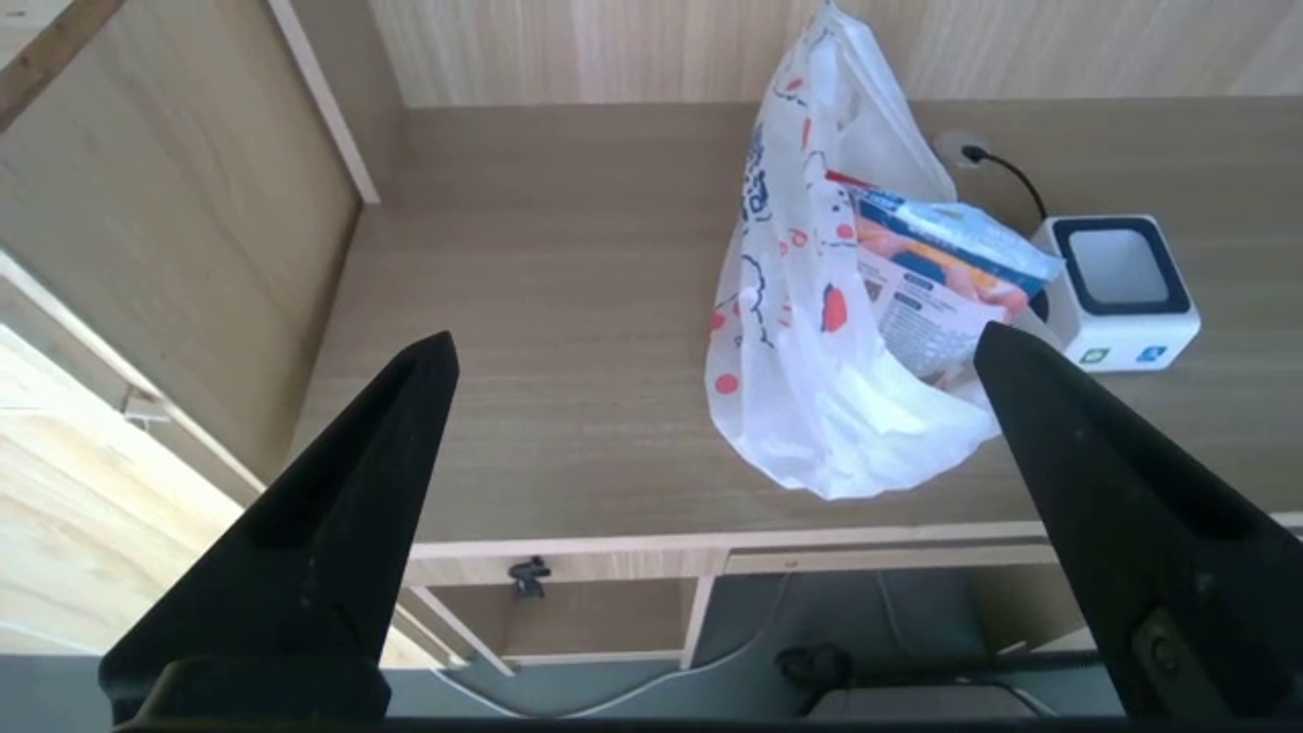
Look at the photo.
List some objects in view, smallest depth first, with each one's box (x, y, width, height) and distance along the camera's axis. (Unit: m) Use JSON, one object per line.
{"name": "white plastic bag", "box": [706, 2, 292, 497], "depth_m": 0.438}
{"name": "small black clip", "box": [509, 556, 43, 43], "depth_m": 0.497}
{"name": "white electronic device", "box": [1032, 216, 169, 155], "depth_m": 0.500}
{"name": "black cable", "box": [853, 650, 250, 36], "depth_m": 1.076}

